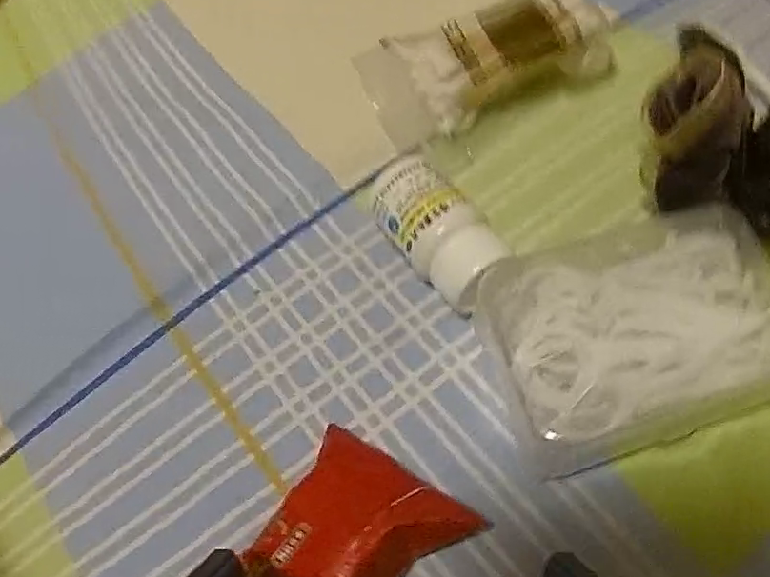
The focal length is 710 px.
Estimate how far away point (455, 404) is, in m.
0.208
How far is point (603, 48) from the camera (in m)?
0.235
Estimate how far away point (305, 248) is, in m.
0.234
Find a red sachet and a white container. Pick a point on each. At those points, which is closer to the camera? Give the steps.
Red sachet: pixel (360, 518), depth ≈ 17.8 cm
White container: pixel (430, 222), depth ≈ 20.4 cm
Depths: 17.8 < 20.4
Closer to the camera: red sachet
